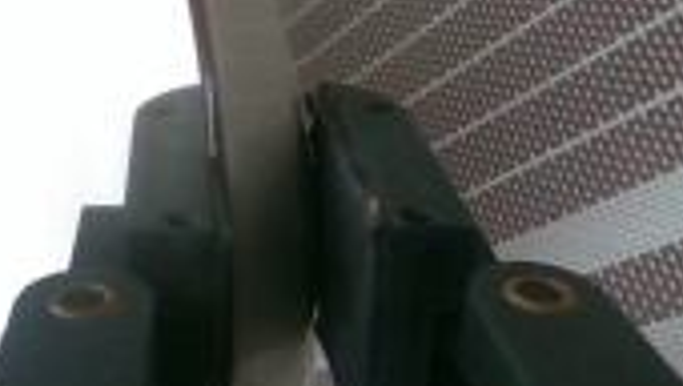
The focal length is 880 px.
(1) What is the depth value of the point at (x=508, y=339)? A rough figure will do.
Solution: 67 millimeters.
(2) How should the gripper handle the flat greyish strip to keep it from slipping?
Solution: Keep the strip lined up flat between the two jaws and close them with steady, even pressure.
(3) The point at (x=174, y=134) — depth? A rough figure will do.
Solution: 93 millimeters.
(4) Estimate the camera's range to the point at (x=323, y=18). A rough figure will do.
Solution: 230 millimeters.
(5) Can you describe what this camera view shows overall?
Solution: Two dark gripper jaws sit on either side of a long, flat greyish piece that runs up out of view. Behind them on the right is a surface with a woven-looking brown and white pattern crossed by pale stripes. The area on the left is bright white with little detail.
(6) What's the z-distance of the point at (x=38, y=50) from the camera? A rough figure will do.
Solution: 198 millimeters.
